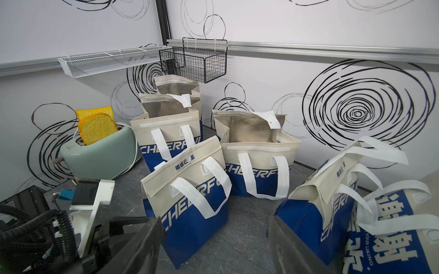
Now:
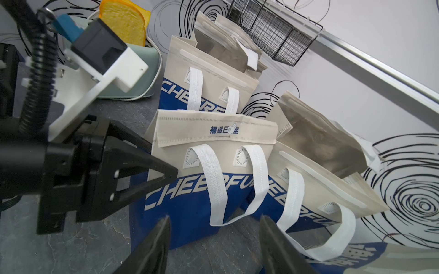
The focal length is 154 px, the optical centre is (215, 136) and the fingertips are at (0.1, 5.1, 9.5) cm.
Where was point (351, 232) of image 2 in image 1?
[286, 169]
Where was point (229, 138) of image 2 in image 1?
[190, 164]
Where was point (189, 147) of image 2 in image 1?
[169, 185]
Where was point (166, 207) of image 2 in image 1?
[177, 225]
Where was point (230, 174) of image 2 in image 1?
[205, 182]
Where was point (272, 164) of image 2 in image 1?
[230, 156]
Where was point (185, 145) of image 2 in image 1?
[166, 186]
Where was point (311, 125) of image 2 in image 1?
[242, 117]
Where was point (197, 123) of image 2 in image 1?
[166, 170]
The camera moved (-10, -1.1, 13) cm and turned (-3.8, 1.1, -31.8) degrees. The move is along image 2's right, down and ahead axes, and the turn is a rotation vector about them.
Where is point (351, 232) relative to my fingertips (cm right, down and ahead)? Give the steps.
In image 1: (286, 169)
Lens distortion: small
Corrected for the turn = (286, 169) rotated by (3.8, -1.1, 31.8) degrees = (257, 189)
Disparity in x = 257 - 351 = -94 px
Pixels from centre = 257 - 215 = 42 px
Depth = (focal length * move right - pixels from centre * move ahead) / disparity = (154 * (-10) - 42 * 13) / (-94) = (-1540 - 546) / (-94) = -2086 / (-94) = 22.2 cm
Right of the camera ≈ 19.8 cm
Down from the camera ≈ 13.0 cm
Offset = (right, down, depth) - fingertips = (19.8, 13.0, 22.2) - (0.1, 5.1, 9.5) = (19.7, 7.9, 12.7) cm
Between the fingers? no
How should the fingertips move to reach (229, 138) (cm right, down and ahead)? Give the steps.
In image 1: (190, 164)
Lens distortion: small
Corrected for the turn = (190, 164) rotated by (3.8, -1.1, 31.8) degrees = (179, 136)
Disparity in x = 179 - 229 = -50 px
Pixels from centre = 179 - 215 = -36 px
Depth = (focal length * move right - pixels from centre * move ahead) / disparity = (154 * (-10) - (-36) * 13) / (-50) = (-1540 - (-468)) / (-50) = -1072 / (-50) = 21.4 cm
Right of the camera = (x - centre x) * depth / focal length = (229 - 215) * 21.4 / 154 = 1.9 cm
Down from the camera = (y - centre y) * depth / focal length = (138 - 136) * 21.4 / 154 = 0.3 cm
Offset = (right, down, depth) - fingertips = (1.9, 0.3, 21.4) - (0.1, 5.1, 9.5) = (1.8, -4.8, 11.9) cm
Between the fingers? no
